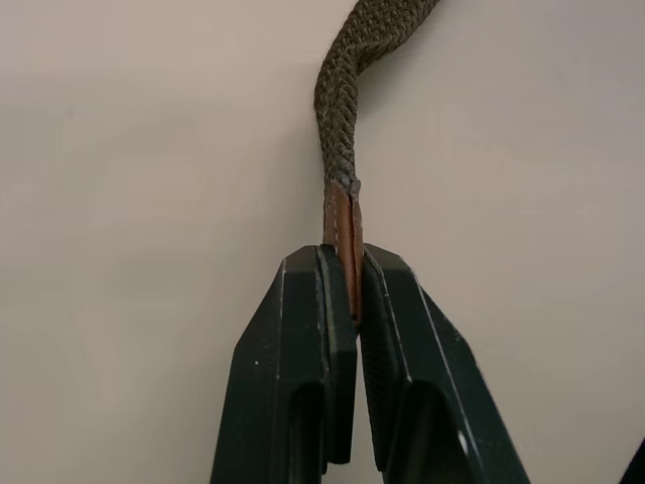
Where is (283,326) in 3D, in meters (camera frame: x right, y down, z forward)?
(-0.006, 0.014, 0.064)

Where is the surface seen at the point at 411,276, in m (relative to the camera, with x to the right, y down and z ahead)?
(0.017, 0.007, 0.074)

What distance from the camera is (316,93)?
5.14 inches

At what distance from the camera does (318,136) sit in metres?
0.13

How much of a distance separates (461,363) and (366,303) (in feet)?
0.07

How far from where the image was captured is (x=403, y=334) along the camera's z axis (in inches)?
2.51

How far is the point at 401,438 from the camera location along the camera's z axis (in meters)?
0.06

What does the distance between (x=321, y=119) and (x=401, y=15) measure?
0.148 ft

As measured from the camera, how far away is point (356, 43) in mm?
122

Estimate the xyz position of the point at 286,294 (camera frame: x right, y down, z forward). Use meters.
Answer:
(-0.006, 0.009, 0.068)

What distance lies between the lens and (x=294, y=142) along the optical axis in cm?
13.3

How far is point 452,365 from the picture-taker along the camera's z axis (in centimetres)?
6.1

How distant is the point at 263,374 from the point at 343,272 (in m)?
0.02

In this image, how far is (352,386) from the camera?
0.06m

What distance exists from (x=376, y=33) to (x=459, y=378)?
0.11m

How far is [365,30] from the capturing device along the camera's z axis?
12.3 cm

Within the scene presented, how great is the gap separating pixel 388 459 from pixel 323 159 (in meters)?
0.09
